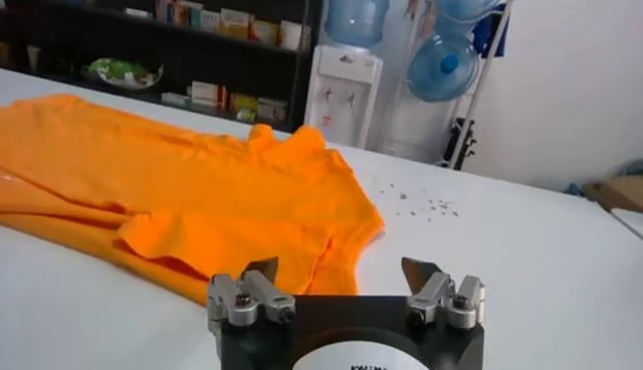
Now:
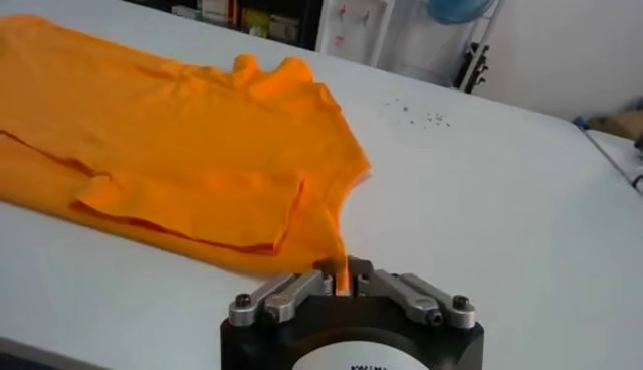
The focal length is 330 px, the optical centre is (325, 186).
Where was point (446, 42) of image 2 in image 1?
[431, 119]
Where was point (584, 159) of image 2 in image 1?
[624, 247]
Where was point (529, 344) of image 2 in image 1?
out of view
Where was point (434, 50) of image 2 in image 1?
[421, 126]
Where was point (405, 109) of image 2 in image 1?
[403, 196]
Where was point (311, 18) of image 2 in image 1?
[299, 100]
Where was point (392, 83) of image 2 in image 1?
[384, 166]
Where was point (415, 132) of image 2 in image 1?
[418, 225]
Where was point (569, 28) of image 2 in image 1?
[547, 102]
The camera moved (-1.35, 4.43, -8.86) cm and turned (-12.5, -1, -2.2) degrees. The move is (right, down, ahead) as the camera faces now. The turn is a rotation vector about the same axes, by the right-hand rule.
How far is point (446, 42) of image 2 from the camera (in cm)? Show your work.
In image 1: (431, 119)
Lens distortion: small
Without the rotation = (431, 119) rotated by (12.5, 1, 2.2) degrees = (449, 43)
Shift in x = 449 - 446 = 3 px, too small to triangulate
Depth ≈ 175.5 cm
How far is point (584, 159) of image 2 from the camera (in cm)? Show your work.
In image 1: (624, 247)
Lens distortion: small
Without the rotation = (624, 247) rotated by (12.5, 1, 2.2) degrees = (627, 186)
Shift in x = 627 - 584 = 43 px
Pixels from centre = 627 - 325 = 302 px
Depth = (focal length * move right - pixels from centre * move ahead) / shift = (330 * (-1.35) - 302 * (-8.86)) / 43 = (-445.5 - (-2675.72)) / 43 = 2230.22 / 43 = 51.9 cm
